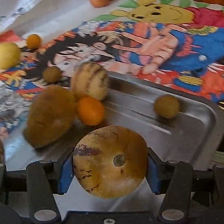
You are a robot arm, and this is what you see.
open gripper how much for the small olive-brown fruit at (166, 106)? Report lengths in meters.
Roughly 0.028 meters.
Tell me if the striped pale fruit at (89, 81) would slide into a 0.1 meters opening without touching the sides. True or false?
True.
In terms of depth, which comes first from the camera: the tiny orange fruit at (33, 41) or the small olive-brown fruit at (166, 106)?
The small olive-brown fruit.
